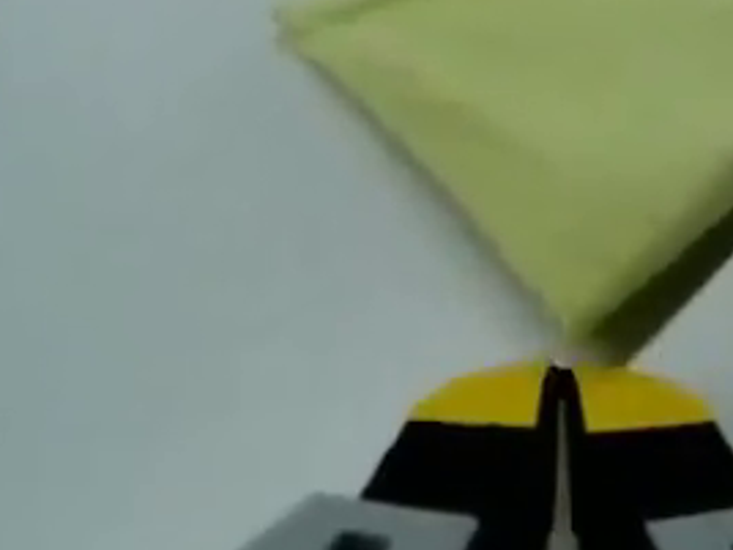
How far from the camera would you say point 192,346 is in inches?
6.99

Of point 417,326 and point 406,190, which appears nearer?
point 417,326

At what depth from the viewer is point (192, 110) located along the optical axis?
9.73 inches

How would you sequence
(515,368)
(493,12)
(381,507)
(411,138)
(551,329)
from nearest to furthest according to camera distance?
(381,507)
(515,368)
(551,329)
(411,138)
(493,12)

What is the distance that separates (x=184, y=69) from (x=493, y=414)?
241 mm

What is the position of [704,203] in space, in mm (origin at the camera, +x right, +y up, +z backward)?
(93, 17, -141)

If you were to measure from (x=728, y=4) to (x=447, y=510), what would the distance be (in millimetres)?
220

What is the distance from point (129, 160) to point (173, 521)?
15.6cm

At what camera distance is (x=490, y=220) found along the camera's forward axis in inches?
6.45

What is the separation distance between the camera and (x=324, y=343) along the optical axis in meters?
0.164

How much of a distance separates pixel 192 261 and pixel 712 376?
0.163 meters

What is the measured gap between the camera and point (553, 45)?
196 millimetres

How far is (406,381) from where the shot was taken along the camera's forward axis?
0.489ft

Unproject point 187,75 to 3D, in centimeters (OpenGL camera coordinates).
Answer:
(-9.3, 9.0, -26.7)

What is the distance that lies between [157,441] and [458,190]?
0.401ft

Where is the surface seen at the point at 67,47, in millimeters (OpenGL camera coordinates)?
(-223, 135, -349)

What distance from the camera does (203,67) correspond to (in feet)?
0.876

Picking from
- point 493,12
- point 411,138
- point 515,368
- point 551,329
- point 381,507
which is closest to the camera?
point 381,507

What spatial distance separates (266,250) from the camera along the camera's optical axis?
0.189 m

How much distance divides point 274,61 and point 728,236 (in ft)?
0.660

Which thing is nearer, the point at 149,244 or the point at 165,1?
the point at 149,244

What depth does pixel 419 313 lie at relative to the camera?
15.9 cm

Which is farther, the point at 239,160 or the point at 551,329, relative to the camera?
the point at 239,160
